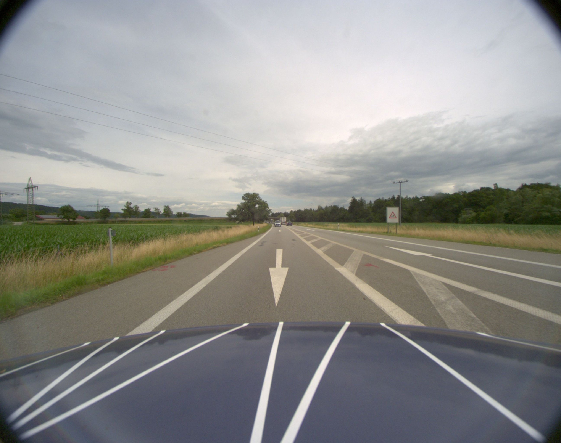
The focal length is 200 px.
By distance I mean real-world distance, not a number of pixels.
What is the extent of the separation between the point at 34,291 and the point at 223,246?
853 centimetres

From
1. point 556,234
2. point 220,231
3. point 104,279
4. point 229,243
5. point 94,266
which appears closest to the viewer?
point 104,279

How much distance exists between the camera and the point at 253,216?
64205 mm

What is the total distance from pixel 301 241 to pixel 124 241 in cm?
1436

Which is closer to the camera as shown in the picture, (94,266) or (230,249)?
(94,266)

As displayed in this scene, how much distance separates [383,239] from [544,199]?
362 ft

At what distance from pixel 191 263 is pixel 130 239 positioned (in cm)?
1215

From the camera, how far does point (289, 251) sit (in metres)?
10.4

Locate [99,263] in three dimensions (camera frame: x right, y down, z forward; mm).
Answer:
(-8258, 1814, 8922)

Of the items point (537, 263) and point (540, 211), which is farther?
point (540, 211)

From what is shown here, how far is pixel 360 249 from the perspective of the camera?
1024cm

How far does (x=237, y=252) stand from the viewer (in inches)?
426

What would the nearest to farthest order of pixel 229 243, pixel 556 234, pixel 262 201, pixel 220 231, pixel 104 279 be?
pixel 104 279, pixel 229 243, pixel 556 234, pixel 220 231, pixel 262 201

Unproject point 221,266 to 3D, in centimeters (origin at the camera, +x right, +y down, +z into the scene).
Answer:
(-228, 164, 752)

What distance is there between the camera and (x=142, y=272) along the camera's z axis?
6.69 metres

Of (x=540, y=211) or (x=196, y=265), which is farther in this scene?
(x=540, y=211)

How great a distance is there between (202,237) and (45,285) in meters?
12.8

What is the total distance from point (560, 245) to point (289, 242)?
14552 mm

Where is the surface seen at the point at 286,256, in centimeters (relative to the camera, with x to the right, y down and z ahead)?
(22, 154, 930)

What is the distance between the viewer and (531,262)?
6.40 m

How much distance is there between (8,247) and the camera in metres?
9.93

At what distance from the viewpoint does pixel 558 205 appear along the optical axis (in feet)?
237

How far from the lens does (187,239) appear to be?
17.4 metres
